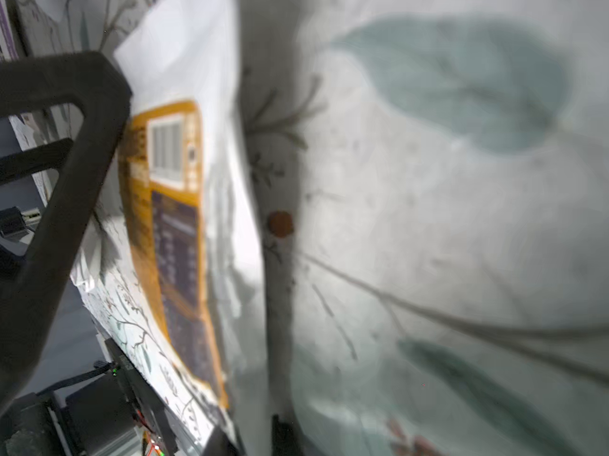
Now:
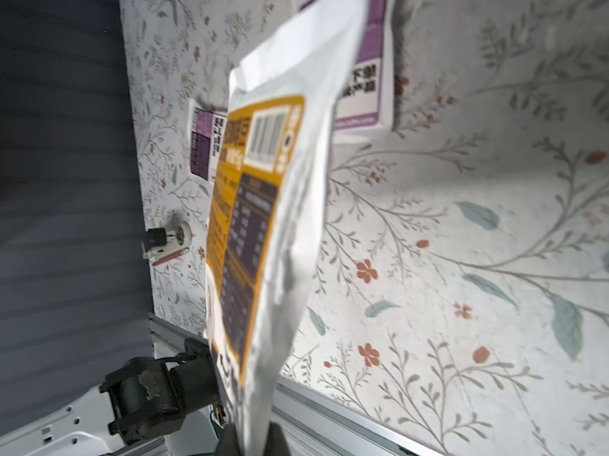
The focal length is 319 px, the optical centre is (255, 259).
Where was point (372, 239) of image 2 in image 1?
hidden
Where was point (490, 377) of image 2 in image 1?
out of view
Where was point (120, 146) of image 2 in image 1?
out of view
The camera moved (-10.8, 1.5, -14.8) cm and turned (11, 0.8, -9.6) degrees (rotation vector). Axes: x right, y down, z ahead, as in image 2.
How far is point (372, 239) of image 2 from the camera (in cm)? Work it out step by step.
Same point in image 1: hidden, so can't triangulate
Estimated depth ≈ 24.5 cm
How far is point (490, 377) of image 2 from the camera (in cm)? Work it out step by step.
Same point in image 1: out of view, so can't triangulate
Estimated depth ≈ 19.0 cm
